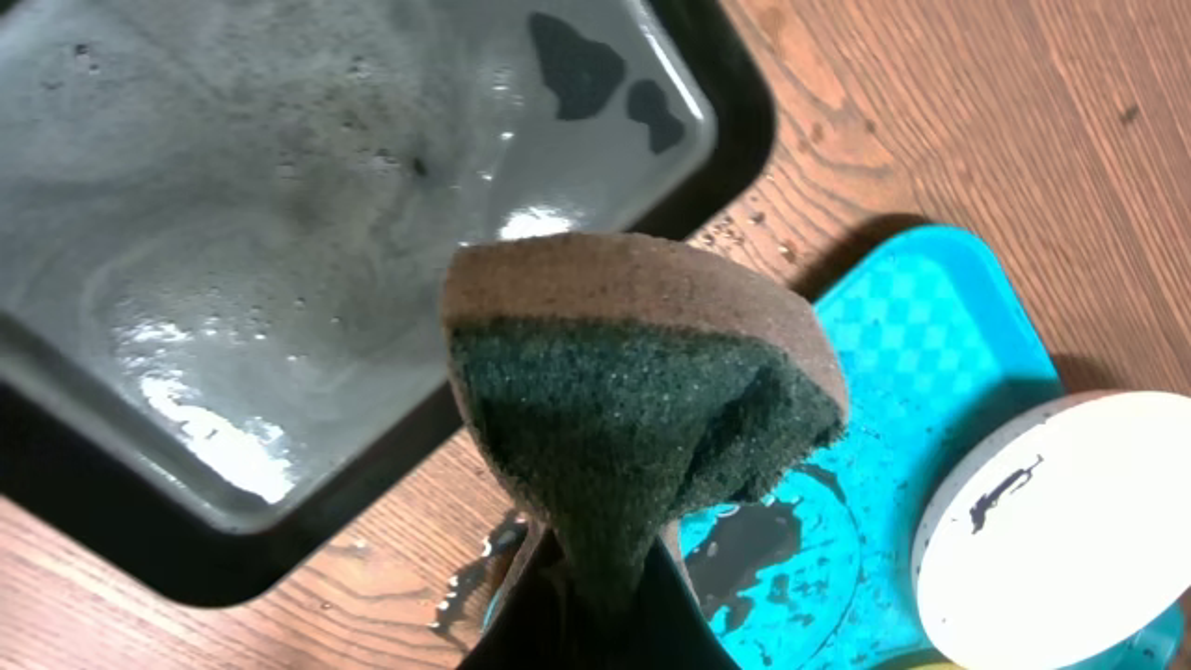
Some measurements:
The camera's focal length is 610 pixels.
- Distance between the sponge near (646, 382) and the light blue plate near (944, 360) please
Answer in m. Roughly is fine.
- Roughly 0.29m
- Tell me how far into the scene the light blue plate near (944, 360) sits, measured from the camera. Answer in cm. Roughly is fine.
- Roughly 30cm
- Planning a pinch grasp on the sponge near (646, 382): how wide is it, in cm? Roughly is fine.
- Roughly 4cm
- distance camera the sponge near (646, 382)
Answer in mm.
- Roughly 69mm
